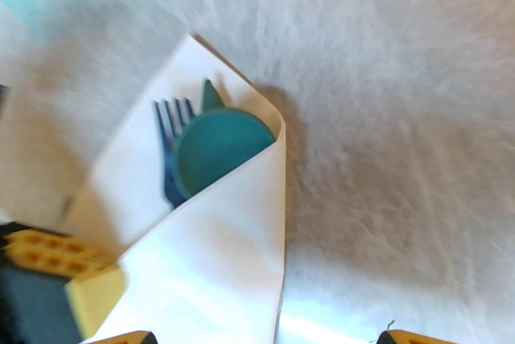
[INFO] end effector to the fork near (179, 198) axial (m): 0.067
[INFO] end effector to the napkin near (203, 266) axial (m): 0.049
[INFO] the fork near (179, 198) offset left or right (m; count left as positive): 0.039
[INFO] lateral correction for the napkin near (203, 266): left
